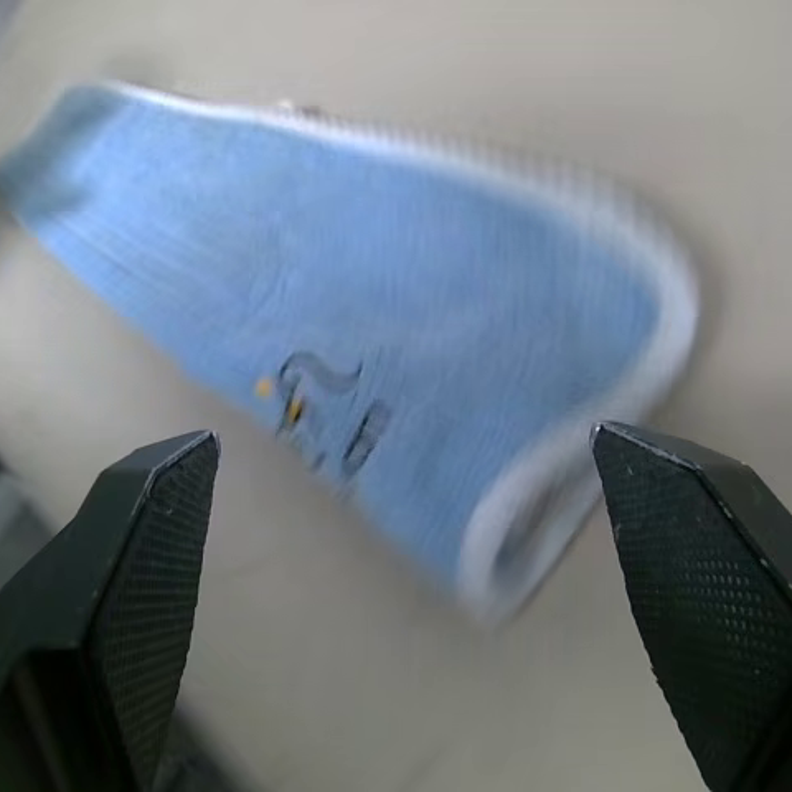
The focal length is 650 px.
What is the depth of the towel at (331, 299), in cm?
22.0
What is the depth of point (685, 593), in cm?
7.6
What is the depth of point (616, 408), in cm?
15.2
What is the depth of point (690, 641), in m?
0.074
